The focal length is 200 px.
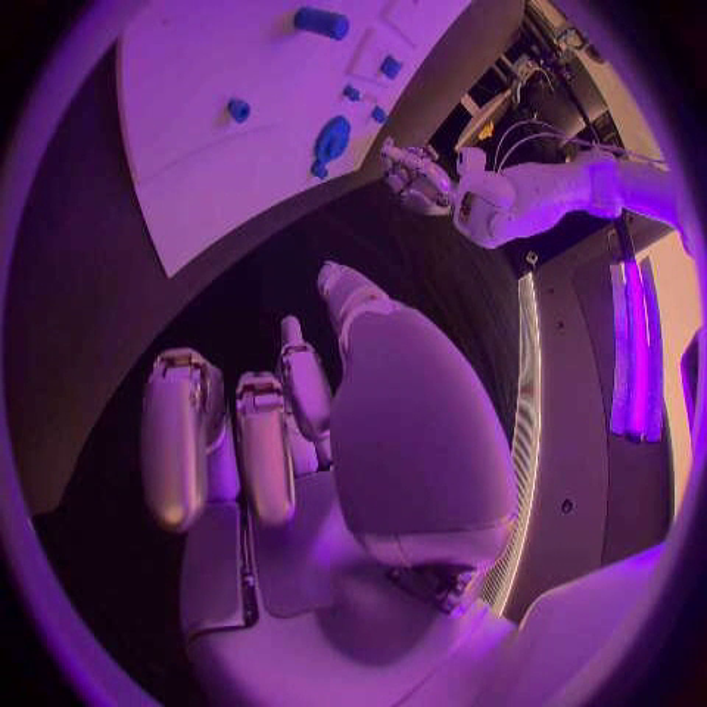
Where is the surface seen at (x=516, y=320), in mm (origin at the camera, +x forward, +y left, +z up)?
(1573, -1699, 267)

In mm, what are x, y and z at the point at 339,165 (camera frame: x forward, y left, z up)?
(294, 15, 267)

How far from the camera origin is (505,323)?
4.553 ft

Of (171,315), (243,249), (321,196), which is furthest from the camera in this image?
(321,196)

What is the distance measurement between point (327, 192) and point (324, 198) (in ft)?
0.06

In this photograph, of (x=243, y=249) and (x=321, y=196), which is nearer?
(x=243, y=249)

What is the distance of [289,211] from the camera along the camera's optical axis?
313 millimetres

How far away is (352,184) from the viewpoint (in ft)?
1.45

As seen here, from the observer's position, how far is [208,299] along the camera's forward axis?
0.25 meters

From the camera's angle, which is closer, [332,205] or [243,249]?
[243,249]

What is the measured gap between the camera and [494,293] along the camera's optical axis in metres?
1.37

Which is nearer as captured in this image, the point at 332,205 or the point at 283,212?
the point at 283,212

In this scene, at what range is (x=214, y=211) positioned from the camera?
0.527 feet

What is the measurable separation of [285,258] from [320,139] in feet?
0.60

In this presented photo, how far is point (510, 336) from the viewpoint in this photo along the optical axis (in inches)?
54.66

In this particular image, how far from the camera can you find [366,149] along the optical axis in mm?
308

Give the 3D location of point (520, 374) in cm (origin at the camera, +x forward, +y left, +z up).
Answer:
(134.3, -150.6, -15.0)

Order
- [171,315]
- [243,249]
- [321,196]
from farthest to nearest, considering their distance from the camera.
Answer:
[321,196] → [243,249] → [171,315]

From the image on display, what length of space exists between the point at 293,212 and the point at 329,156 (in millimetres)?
129

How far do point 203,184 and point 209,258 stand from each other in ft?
0.36

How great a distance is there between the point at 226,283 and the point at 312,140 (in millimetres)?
209

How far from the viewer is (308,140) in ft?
0.62

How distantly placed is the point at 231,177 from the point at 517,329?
228.9 cm
